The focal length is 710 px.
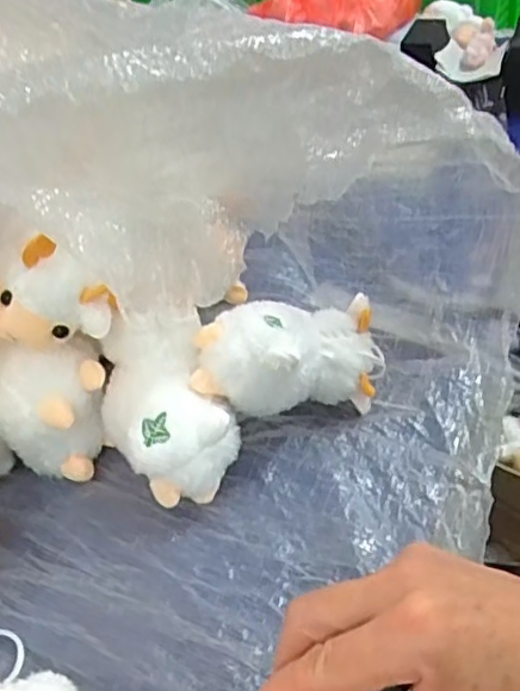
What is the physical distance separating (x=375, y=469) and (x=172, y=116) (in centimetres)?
21.8

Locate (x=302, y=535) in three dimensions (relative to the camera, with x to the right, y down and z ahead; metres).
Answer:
(0.023, 0.101, 0.374)

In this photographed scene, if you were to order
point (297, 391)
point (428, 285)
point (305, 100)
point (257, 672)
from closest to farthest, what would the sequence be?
point (257, 672)
point (305, 100)
point (297, 391)
point (428, 285)

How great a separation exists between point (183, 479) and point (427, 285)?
0.728 feet

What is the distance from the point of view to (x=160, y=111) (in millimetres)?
328

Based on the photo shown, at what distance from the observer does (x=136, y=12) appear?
0.425m

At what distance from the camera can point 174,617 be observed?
1.128 feet

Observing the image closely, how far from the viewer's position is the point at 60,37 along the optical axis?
0.410 metres

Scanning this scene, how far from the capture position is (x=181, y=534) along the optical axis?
38.5 cm

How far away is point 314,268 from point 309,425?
0.132m

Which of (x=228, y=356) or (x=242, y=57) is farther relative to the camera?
(x=228, y=356)

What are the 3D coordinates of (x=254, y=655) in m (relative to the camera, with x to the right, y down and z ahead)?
(-0.002, 0.143, 0.323)

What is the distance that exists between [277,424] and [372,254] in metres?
0.137

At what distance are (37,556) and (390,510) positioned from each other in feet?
0.632

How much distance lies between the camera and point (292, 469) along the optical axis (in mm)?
405

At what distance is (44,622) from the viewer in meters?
0.351

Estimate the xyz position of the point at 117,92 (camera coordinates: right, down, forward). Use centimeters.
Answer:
(-6.1, -10.8, 30.7)

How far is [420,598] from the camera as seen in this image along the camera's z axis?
0.774 ft

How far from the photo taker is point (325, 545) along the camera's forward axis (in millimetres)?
364

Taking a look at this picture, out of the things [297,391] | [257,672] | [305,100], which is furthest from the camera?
[297,391]

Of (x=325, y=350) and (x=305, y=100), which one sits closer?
(x=305, y=100)

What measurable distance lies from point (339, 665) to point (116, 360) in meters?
0.225

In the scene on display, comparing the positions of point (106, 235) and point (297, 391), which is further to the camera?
point (297, 391)
